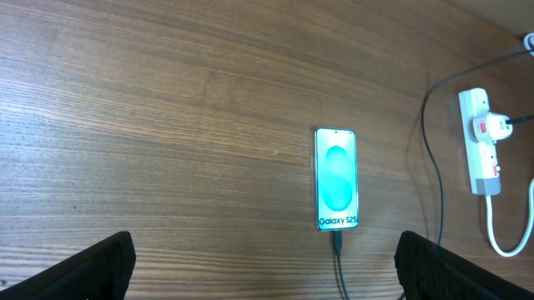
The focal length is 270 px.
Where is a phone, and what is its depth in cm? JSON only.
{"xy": [336, 172], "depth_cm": 39.3}
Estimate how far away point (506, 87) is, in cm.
60.5
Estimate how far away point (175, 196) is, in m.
0.314
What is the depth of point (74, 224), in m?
0.274
